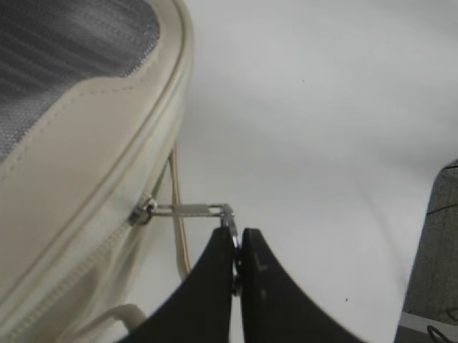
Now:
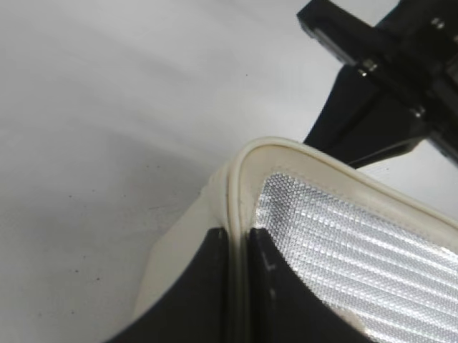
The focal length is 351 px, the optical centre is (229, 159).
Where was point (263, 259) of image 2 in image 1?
on the gripper
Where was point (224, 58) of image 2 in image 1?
out of view
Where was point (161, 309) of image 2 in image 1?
on the gripper
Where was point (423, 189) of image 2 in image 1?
[339, 99]
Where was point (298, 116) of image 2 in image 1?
[198, 18]
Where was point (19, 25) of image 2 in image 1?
out of view
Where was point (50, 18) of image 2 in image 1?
out of view
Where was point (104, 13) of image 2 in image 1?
out of view
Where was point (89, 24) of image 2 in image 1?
out of view
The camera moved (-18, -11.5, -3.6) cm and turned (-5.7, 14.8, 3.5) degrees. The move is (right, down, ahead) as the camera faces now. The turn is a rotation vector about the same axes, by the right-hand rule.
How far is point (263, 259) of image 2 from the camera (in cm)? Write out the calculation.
In image 1: it moves with the camera, so can't triangulate
Depth ~ 9.5 cm
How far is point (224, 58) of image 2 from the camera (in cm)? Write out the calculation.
In image 1: out of view, so can't triangulate
Depth ~ 32.4 cm
